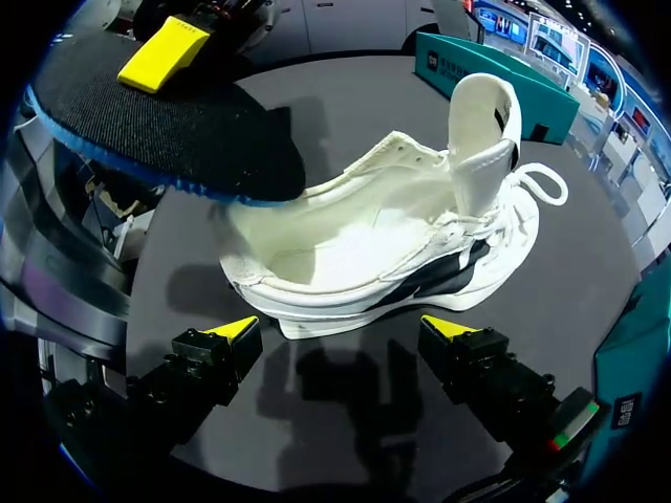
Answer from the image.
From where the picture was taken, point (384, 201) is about 16 centimetres away.
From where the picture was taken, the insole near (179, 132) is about 5 centimetres away.
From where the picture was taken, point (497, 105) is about 7 centimetres away.
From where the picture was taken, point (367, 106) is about 37 centimetres away.
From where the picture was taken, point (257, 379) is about 16 centimetres away.
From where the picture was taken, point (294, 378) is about 16 centimetres away.
